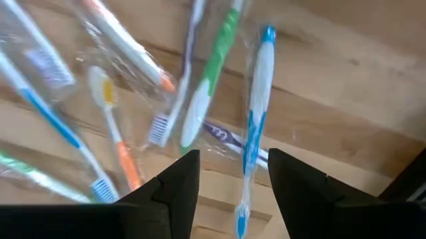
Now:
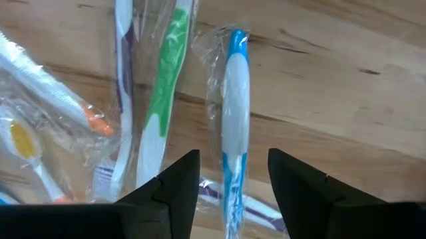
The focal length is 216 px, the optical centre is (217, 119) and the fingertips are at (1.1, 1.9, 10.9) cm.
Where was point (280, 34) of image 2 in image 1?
[297, 30]
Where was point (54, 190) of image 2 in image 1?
[117, 136]
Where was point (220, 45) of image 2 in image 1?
[257, 35]
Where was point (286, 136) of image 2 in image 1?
[293, 104]
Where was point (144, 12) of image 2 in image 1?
[211, 9]
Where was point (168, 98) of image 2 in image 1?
[216, 71]
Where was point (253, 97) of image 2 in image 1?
[274, 74]
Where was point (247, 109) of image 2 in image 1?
[270, 82]
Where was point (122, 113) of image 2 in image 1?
[183, 78]
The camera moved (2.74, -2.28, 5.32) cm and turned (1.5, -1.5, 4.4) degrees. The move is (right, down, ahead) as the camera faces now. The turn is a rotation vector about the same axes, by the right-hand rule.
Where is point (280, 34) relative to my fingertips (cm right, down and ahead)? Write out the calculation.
Match in image 1: (297, 30)
Lens distortion: small
With the camera's turn undone = (297, 30) rotated by (-1.5, 1.5, -4.4) degrees = (296, 30)
Disparity in x = 296 - 280 = 16 px
Pixels from centre = 296 - 217 = 79 px
Depth = (focal length * move right - pixels from centre * move ahead) / disparity = (216 * 2.74 - 79 * 5.32) / 16 = (591.84 - 420.28) / 16 = 171.56 / 16 = 10.7 cm
Right of the camera = (x - centre x) * depth / focal length = (280 - 217) * 10.7 / 216 = 3.1 cm
Down from the camera = (y - centre y) * depth / focal length = (34 - 119) * 10.7 / 216 = -4.2 cm
From the fingertips = (right, down, depth) - fingertips = (3.1, -4.2, 10.7) - (1.1, 1.9, 10.9) = (2.0, -6.1, -0.2) cm
Is that point where the fingertips would close? no
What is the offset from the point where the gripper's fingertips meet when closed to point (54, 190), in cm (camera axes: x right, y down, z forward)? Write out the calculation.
Match in image 1: (117, 136)
Lens distortion: small
With the camera's turn undone = (117, 136) rotated by (-1.5, 1.5, -4.4) degrees = (125, 149)
Disparity in x = 125 - 54 = 71 px
Pixels from centre = 125 - 217 = -92 px
Depth = (focal length * move right - pixels from centre * move ahead) / disparity = (216 * 2.74 - (-92) * 5.32) / 71 = (591.84 - (-489.44)) / 71 = 1081.28 / 71 = 15.2 cm
Right of the camera ~ -11.6 cm
Down from the camera ~ 5.2 cm
From the fingertips = (right, down, depth) - fingertips = (-11.6, 5.2, 15.2) - (1.1, 1.9, 10.9) = (-12.7, 3.3, 4.3) cm
Is that point where the fingertips would close? no
